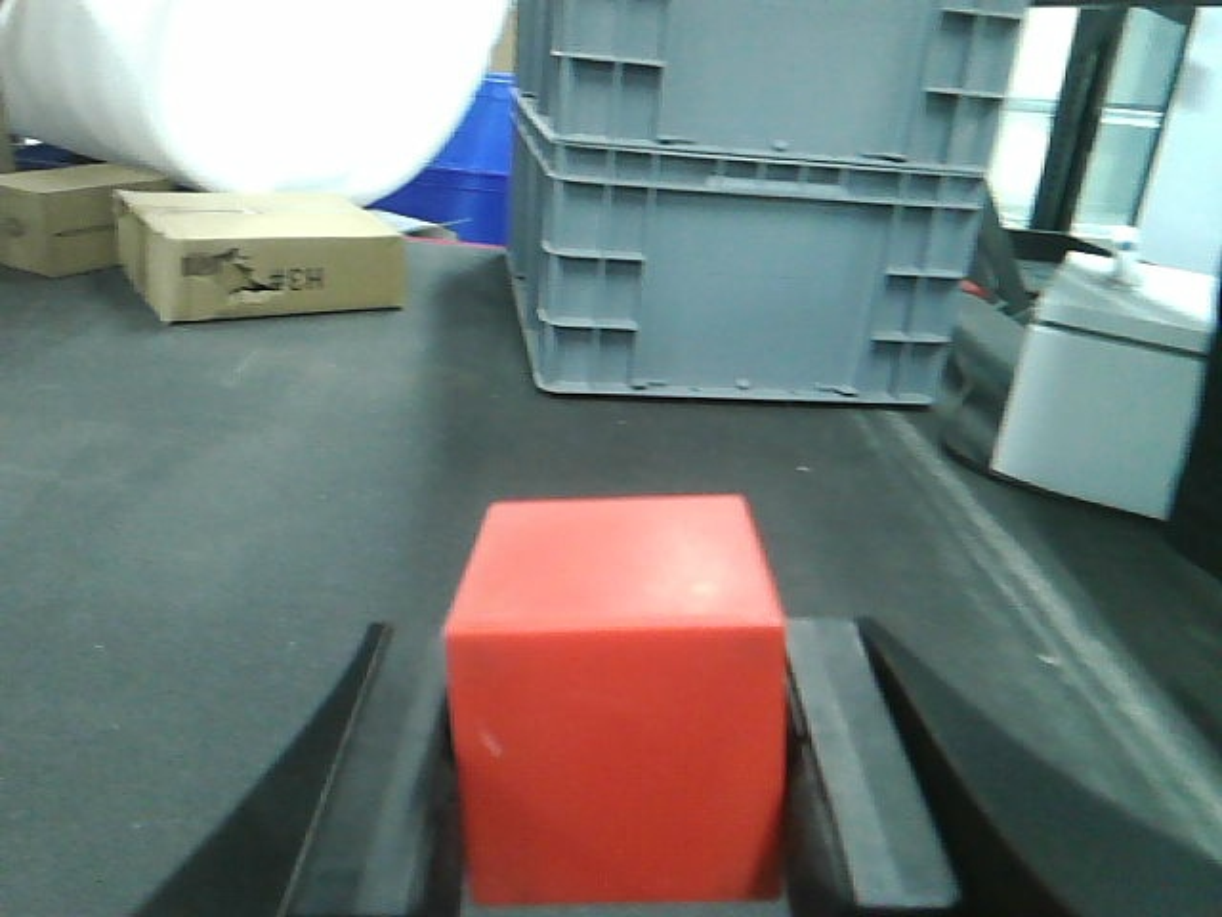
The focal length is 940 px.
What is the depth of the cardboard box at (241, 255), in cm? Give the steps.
Actual span ≈ 31.7 cm
Edges: (119, 255), (403, 255)
Apparent span = 403 − 119 = 284 px
Depth = focal length × actual span / apparent span = 940 × 31.7 / 284 = 104.9 cm
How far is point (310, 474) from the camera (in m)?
0.69
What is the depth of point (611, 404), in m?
0.87
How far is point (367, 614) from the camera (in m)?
0.54
